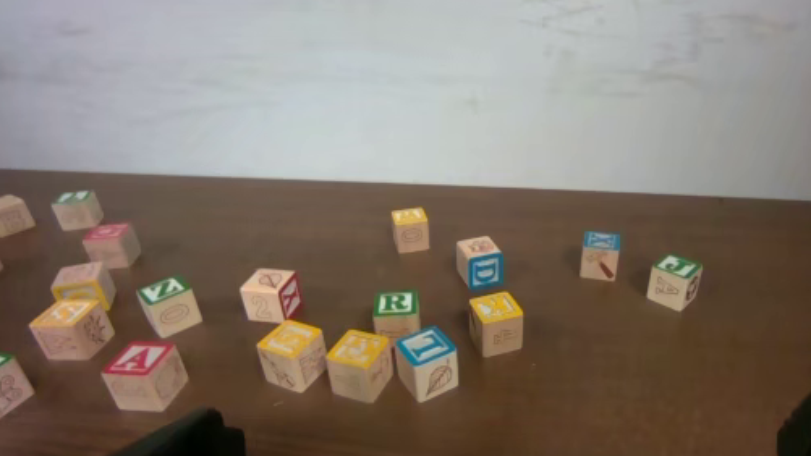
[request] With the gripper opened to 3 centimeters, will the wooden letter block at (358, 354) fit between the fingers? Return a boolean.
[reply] False
